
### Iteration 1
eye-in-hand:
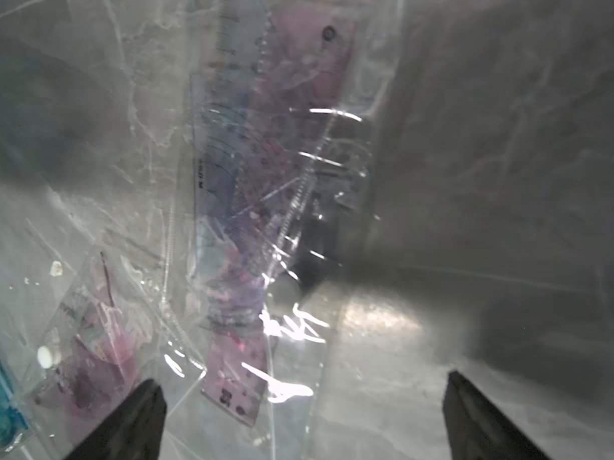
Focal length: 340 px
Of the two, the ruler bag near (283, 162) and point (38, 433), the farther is point (38, 433).

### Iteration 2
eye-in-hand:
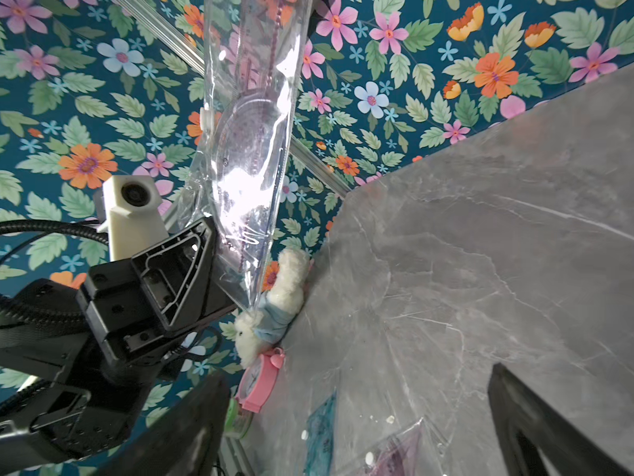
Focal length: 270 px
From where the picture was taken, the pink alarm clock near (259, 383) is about 64.0 cm away.
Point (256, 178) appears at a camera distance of 15.4 cm.
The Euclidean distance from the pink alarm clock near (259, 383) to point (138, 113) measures 69.8 cm.
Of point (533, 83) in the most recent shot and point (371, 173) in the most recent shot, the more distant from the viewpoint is point (371, 173) in the most recent shot.

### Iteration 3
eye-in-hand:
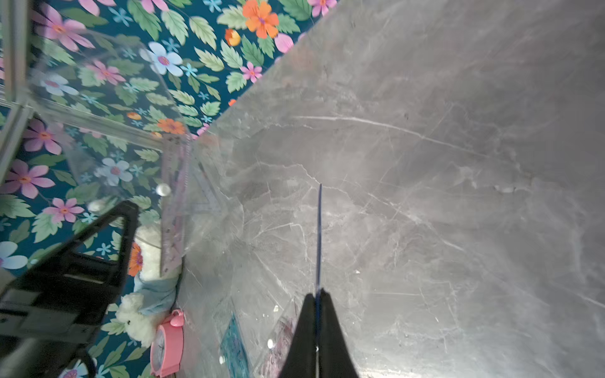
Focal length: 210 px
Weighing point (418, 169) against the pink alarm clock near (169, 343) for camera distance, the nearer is point (418, 169).
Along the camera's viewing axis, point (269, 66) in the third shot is 55.2 cm out.
